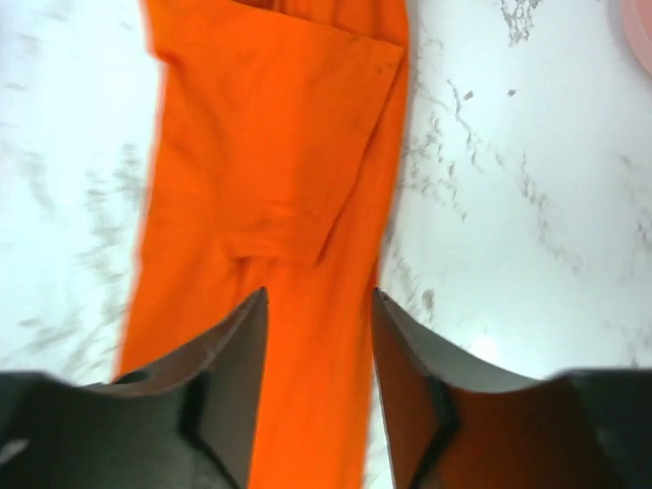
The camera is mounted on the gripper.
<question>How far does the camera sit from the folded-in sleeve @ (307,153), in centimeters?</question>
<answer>29.1 cm.</answer>
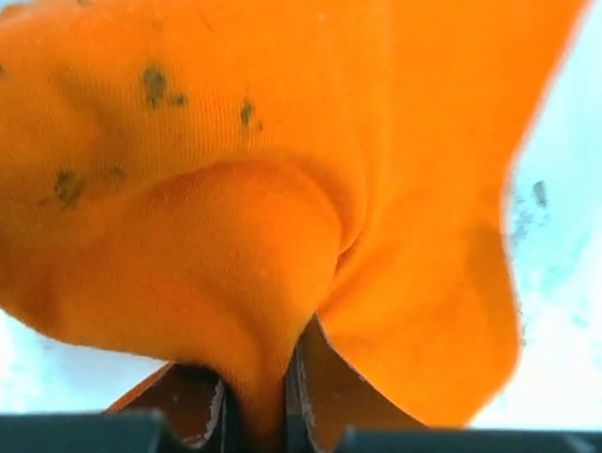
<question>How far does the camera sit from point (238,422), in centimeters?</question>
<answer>7.1 cm.</answer>
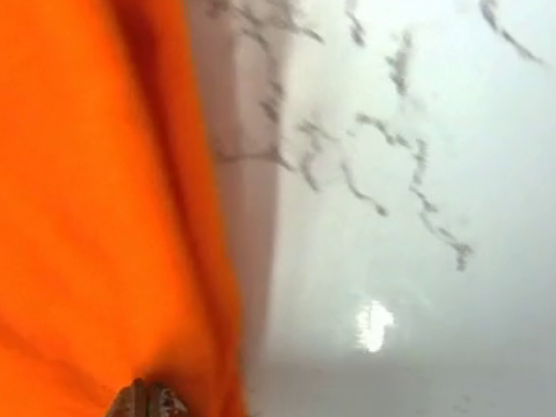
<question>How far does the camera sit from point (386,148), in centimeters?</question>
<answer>13.4 cm.</answer>
